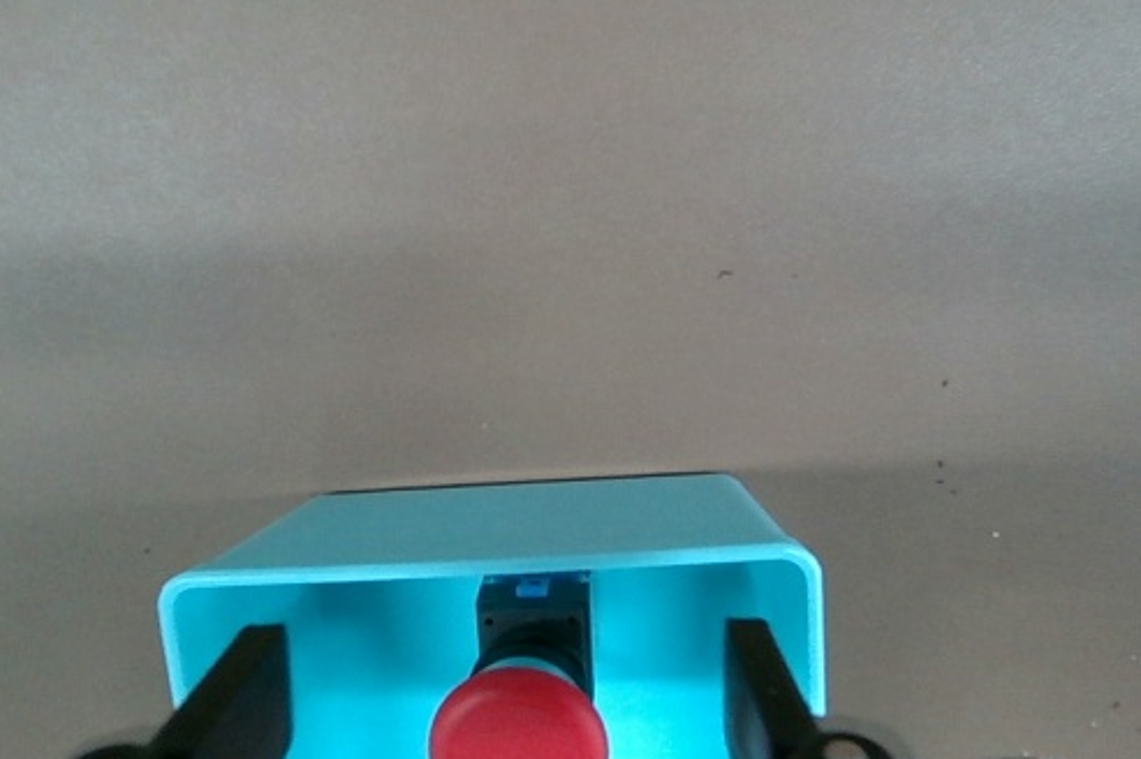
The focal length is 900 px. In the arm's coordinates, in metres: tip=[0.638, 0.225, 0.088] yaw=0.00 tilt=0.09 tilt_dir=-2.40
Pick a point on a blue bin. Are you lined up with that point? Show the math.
Blue bin: at (491, 531)
Where the gripper would land: (532, 558)
Gap right in the picture: about -0.011 m
Gap up in the picture: about 0.003 m
Picture right, in the arm's axes = (cos(yaw), sin(yaw)) = (cos(0.00), sin(0.00)) = (1.000, 0.000)
Picture up, in the arm's axes = (-sin(yaw), cos(yaw)) = (0.000, 1.000)
Move = gap right * picture right + gap up * picture up = -0.011 * (1.000, 0.000) + 0.003 * (0.000, 1.000) = (-0.011, 0.003) m
Goal = tip + move = (0.638, 0.225) + (-0.011, 0.003) = (0.627, 0.228) m
Distance to move = sqrt((-0.011)^2 + 0.003^2) = 0.011 m
Lined up (within 0.02 m)? 0.011 < 0.02, so yes
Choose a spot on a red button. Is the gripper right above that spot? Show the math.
Red button: at (519, 753)
Where the gripper would land: (532, 558)
Gap right in the picture: about -0.001 m
Gap up in the picture: about -0.033 m
Picture right, in the arm's axes = (cos(yaw), sin(yaw)) = (cos(0.00), sin(0.00)) = (1.000, 0.000)
Picture up, in the arm's axes = (-sin(yaw), cos(yaw)) = (0.000, 1.000)
Move = gap right * picture right + gap up * picture up = -0.001 * (1.000, 0.000) + (-0.033) * (0.000, 1.000) = (-0.001, -0.033) m
Goal = tip + move = (0.638, 0.225) + (-0.001, -0.033) = (0.637, 0.192) m
Distance to move = sqrt((-0.001)^2 + (-0.033)^2) = 0.033 m
Lined up (within 0.02 m)? 0.033 >= 0.02, so no
